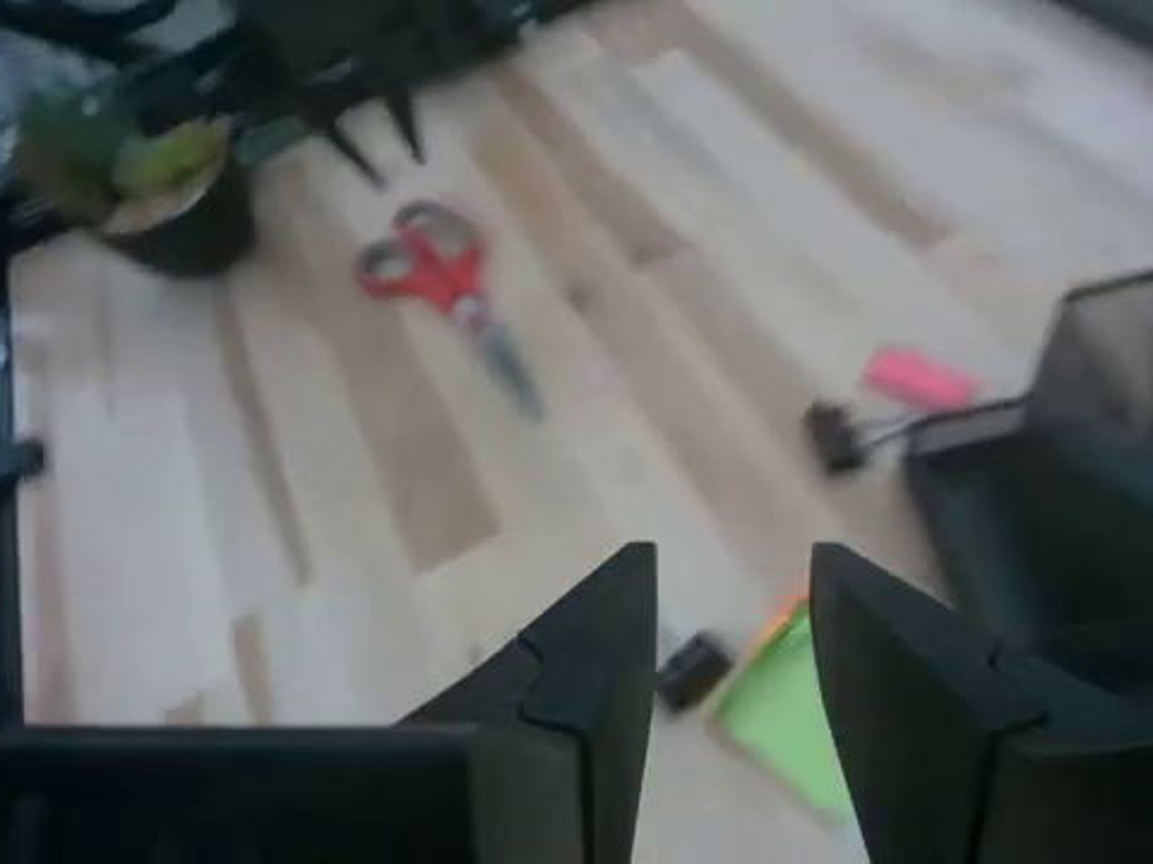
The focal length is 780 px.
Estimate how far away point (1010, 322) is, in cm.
39.6
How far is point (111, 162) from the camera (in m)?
0.47
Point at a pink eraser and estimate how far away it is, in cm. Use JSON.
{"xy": [906, 375], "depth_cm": 38.3}
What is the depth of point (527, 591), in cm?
35.5
